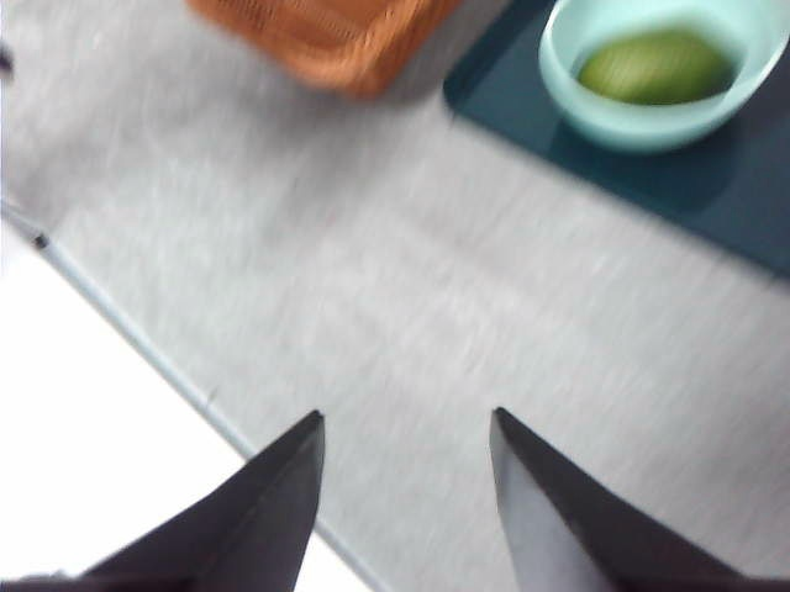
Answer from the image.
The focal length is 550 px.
- lateral correction for the basket located at <352, 62>: left
- EE vertical move in image to aim at the basket located at <352, 62>: up
- the tray located at <722, 188> fingertip range: 27.3 cm
- gripper-frame in-plane fingertip move to the pale green bowl located at <749, 30>: right: 18.5 cm; up: 9.7 cm
- the pale green bowl located at <749, 30> depth along approach from fingertips: 22.6 cm
- the basket located at <352, 62> forward separation from the gripper tips along the gripper's axis: 27.3 cm
